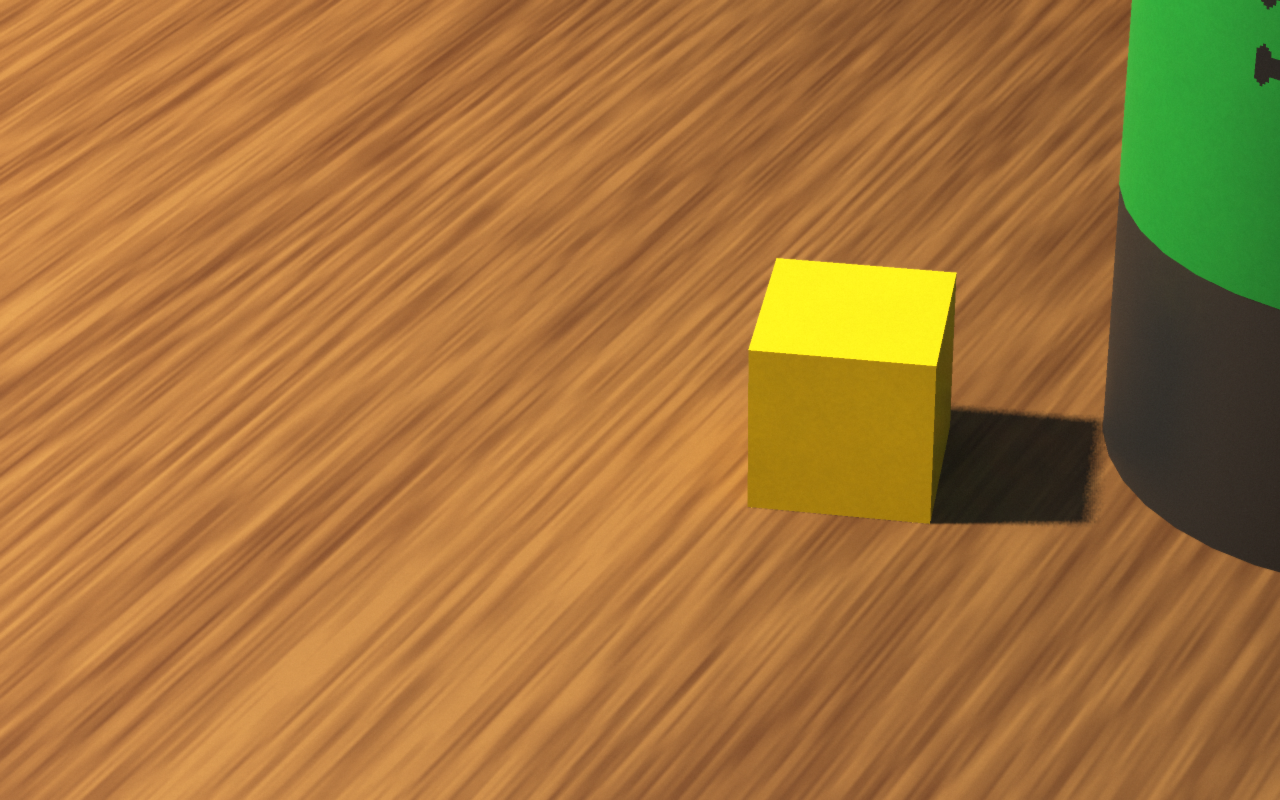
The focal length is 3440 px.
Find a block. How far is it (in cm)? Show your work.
Pixel: (850, 390)
Opposite edges: (838, 514), (859, 265)
Apparent size = sqrt((859 - 838)^2 + (514 - 265)^2) = 250 px
Actual size: about 3.5 cm
Depth = focal length * actual size / apparent size = 3440 * 3.5 / 250 = 48.2 cm
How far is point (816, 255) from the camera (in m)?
0.537
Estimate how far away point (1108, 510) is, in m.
0.475
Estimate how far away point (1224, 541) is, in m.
0.465
